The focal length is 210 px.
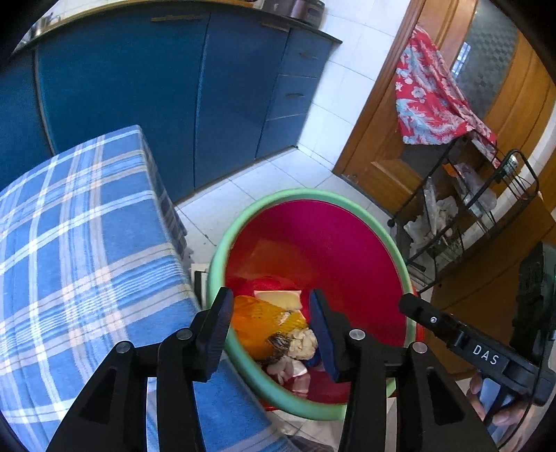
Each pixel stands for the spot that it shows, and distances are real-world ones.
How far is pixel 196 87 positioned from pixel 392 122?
0.921 meters

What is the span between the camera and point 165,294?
0.433 ft

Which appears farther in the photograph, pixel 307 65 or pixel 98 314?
pixel 307 65

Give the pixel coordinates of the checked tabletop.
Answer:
[70, 243]

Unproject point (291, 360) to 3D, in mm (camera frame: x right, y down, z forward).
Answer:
(31, 205, 316)

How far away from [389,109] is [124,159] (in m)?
1.130

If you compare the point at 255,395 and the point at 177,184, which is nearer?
the point at 255,395

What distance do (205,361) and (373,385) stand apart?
5.8 cm

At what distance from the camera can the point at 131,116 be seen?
0.416 metres

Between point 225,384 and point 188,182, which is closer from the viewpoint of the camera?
point 225,384

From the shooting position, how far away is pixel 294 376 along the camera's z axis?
0.294 m

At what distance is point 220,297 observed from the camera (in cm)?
10.7

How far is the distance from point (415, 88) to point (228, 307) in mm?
1099

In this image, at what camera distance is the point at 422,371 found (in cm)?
5.0

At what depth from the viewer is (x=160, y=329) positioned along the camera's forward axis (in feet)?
0.386

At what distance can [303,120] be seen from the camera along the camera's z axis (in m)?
1.144

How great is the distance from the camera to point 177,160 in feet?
2.216

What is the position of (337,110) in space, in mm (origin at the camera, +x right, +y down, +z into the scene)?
(362, -718, 1014)
